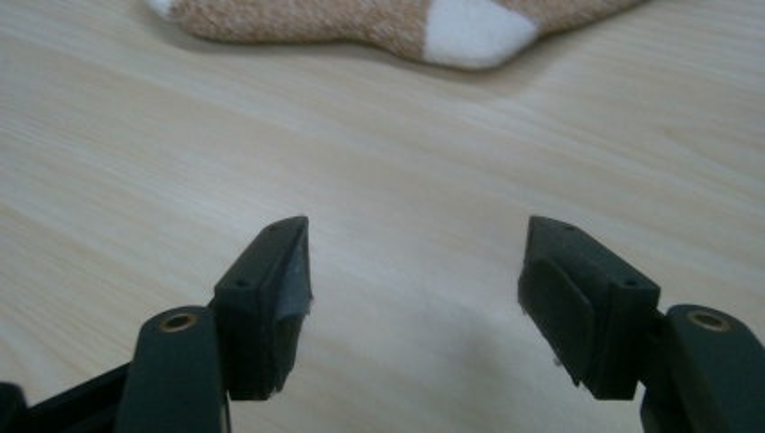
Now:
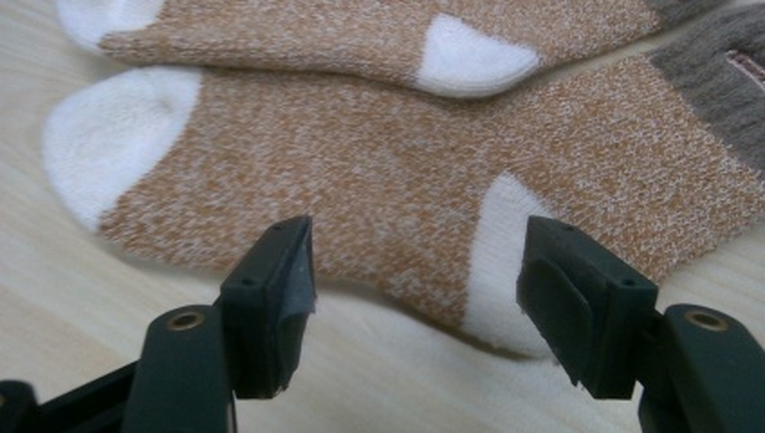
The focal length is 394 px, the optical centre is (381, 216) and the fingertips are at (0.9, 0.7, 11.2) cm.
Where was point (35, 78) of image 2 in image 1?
out of view
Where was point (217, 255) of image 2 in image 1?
[251, 25]
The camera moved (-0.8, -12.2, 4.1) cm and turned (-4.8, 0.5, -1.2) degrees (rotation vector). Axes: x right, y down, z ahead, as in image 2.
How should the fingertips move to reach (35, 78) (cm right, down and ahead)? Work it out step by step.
In image 1: out of view, so can't triangulate
Estimated depth ≈ 18.3 cm
Right of the camera ≈ -16.3 cm
Down from the camera ≈ -6.5 cm
Offset = (right, down, depth) − fingertips = (-16.3, -6.5, 18.3) − (0.9, 0.7, 11.2) = (-17.2, -7.2, 7.1) cm
Between the fingers? no
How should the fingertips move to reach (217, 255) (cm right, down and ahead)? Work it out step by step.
In image 1: (251, 25)
Lens distortion: small
Without the rotation = (251, 25) rotated by (4.8, -0.5, 1.2) degrees = (246, -21)
Parallax in y = -21 − 255 = -276 px
Pixels from centre = -21 − 216 = -237 px
Depth = (focal length × move down − pixels from centre × move ahead) / parallax = (394 × (-12.2) − (-237) × 4.1) / (-276) = (-4806.8 − (-971.7)) / (-276) = -3835.1 / (-276) = 13.9 cm
Right of the camera = (x − centre x) × depth / focal length = (217 − 381) × 13.9 / 394 = -5.8 cm
Down from the camera = (y − centre y) × depth / focal length = (255 − 216) × 13.9 / 394 = 1.4 cm
Offset = (right, down, depth) − fingertips = (-5.8, 1.4, 13.9) − (0.9, 0.7, 11.2) = (-6.7, 0.7, 2.7) cm
Between the fingers? no
